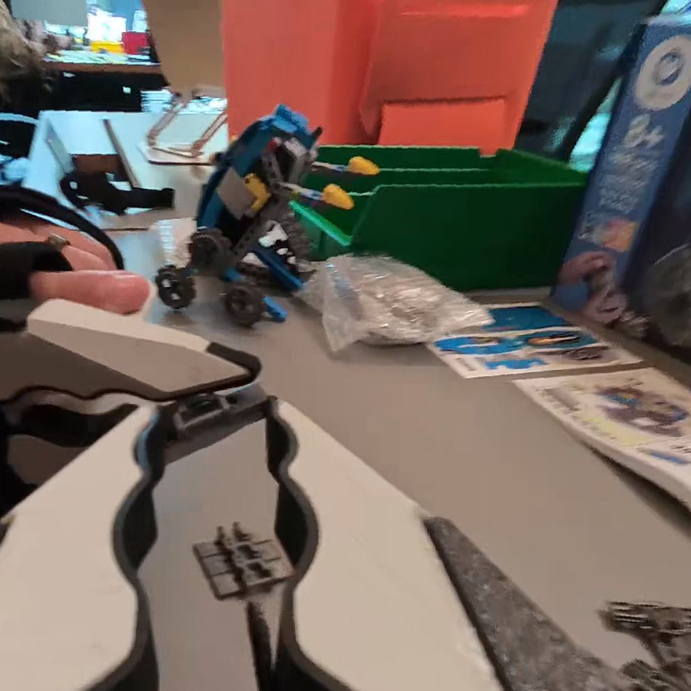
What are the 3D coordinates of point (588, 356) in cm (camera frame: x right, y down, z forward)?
(19.4, 2.3, 53.5)

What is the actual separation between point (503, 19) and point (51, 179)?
63.6 centimetres

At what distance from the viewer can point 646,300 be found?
569mm

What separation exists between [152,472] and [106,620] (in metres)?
0.052

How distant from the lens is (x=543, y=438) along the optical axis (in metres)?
0.403

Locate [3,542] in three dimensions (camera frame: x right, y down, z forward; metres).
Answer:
(-0.054, 0.031, 0.075)

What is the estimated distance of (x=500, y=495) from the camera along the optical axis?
0.336 meters

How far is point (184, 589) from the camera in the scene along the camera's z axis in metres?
0.227

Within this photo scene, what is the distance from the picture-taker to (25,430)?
0.168 metres

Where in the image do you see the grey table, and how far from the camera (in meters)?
(423, 446), 0.371 meters

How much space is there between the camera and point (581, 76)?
1348 millimetres

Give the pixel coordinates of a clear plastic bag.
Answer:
[379, 301]

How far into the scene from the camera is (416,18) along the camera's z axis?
71.9cm

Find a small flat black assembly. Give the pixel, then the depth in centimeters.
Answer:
(242, 565), 24.1 centimeters

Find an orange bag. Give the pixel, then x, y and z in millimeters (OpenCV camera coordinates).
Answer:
(387, 33), at (29, -313, 707)

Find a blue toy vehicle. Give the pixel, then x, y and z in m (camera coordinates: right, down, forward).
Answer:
(249, 236), at (-0.087, -0.084, 0.498)

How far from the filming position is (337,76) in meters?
0.740
